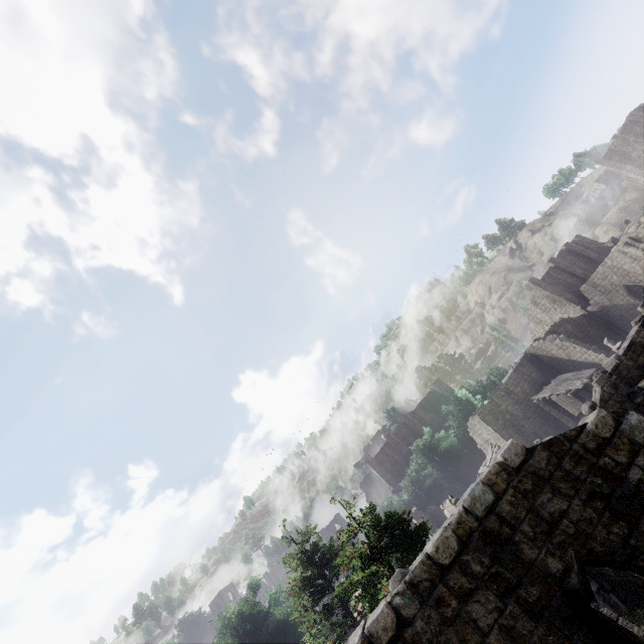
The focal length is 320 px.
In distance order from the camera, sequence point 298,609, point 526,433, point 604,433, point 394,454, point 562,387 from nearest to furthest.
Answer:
point 604,433
point 298,609
point 562,387
point 526,433
point 394,454

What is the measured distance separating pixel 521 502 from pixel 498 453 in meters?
1.03

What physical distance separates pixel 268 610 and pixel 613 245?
60.9 meters

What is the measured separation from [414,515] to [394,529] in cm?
2767

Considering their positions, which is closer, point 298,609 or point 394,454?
point 298,609

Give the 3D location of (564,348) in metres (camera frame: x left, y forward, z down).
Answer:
(-23.89, 31.78, 2.63)

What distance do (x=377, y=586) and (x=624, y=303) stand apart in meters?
39.2

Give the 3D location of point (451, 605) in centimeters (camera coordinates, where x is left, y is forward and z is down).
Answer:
(-231, 575, 505)

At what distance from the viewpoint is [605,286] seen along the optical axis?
113ft

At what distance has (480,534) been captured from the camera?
6.23 metres

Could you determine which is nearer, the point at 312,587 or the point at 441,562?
the point at 441,562

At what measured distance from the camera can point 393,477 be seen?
5100cm

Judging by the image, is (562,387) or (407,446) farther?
(407,446)

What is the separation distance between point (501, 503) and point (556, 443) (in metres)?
1.83

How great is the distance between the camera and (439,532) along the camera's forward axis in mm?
6309

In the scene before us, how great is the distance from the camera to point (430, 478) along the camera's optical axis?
137 feet

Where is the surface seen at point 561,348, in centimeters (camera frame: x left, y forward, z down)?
(-2383, 3197, 265)

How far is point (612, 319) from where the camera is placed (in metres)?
36.2

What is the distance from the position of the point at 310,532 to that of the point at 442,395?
4863 cm

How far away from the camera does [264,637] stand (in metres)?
29.9

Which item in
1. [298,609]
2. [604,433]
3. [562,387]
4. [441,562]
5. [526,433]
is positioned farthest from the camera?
[526,433]

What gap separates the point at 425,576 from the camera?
601cm

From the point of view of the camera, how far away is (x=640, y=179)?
75.9 metres
